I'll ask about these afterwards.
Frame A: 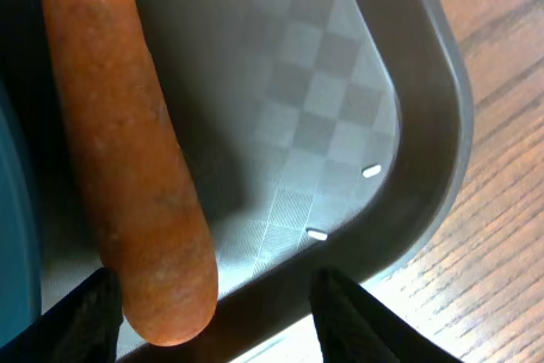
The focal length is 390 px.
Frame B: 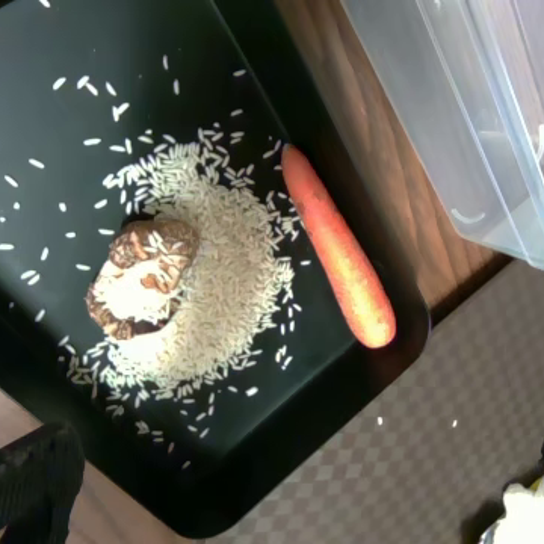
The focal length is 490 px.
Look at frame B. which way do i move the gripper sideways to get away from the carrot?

left

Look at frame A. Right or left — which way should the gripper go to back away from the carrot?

right

